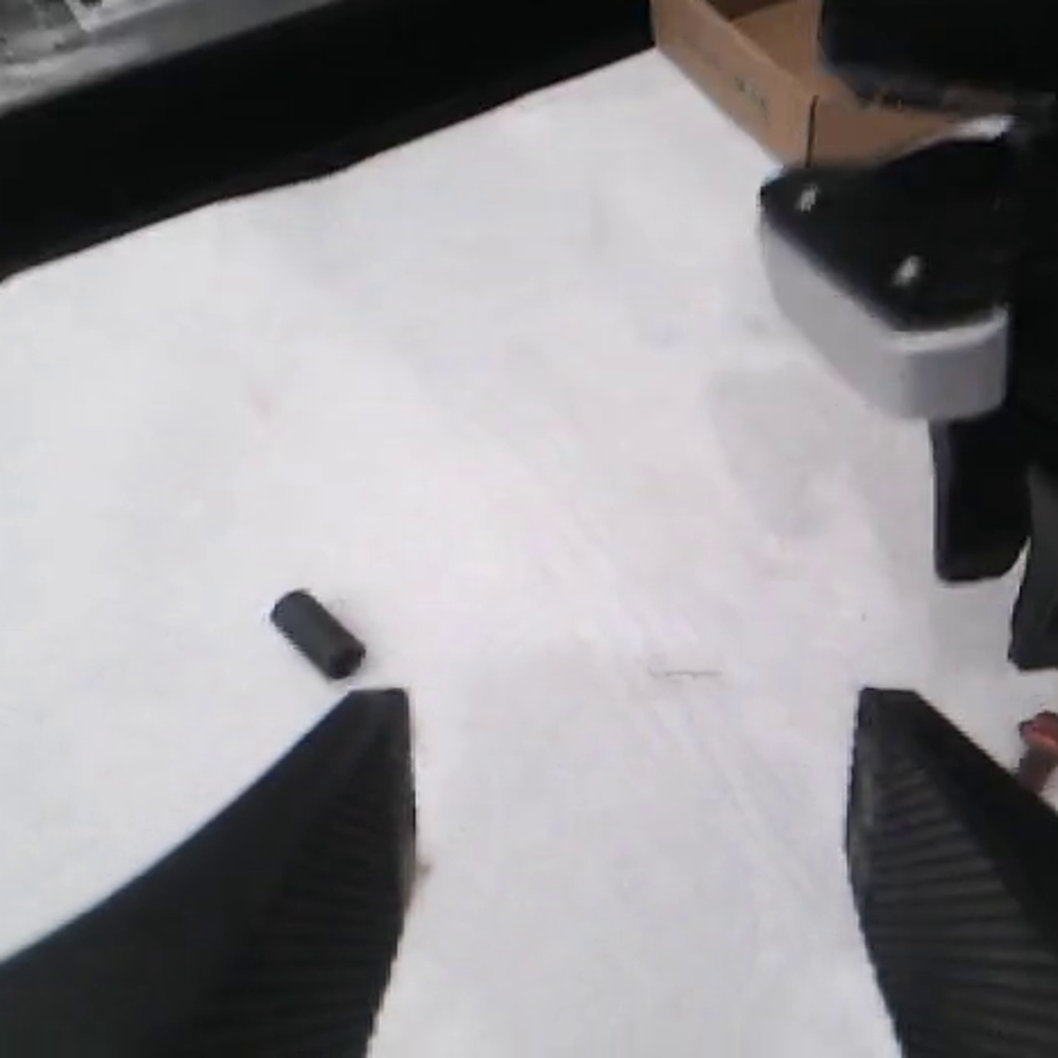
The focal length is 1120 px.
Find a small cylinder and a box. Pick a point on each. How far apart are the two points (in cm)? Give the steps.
Small cylinder: at (298, 616), depth ≈ 40.0 cm
Box: at (798, 116), depth ≈ 52.0 cm
Gap in the image plane ≈ 29.1 cm
Depth gap = 52.0 − 40.0 = 12.0 cm
Total distance = √(gap in the image plane² + depth gap²) = √(29.1² + 12.0²) = 31.5 cm
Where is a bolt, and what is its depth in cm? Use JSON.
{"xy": [1052, 739], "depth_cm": 35.0}
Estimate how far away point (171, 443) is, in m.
0.48
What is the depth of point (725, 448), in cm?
45.1
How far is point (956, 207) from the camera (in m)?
0.23
